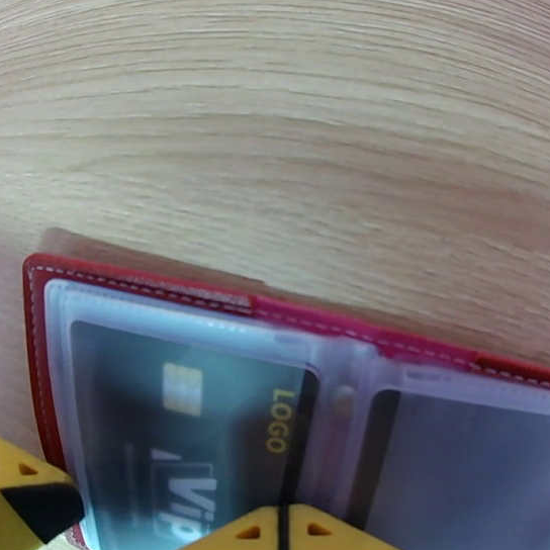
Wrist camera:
the dark credit card seen at column 193, row 431 less than 2cm from the end effector fingertips
Answer yes or no.

No.

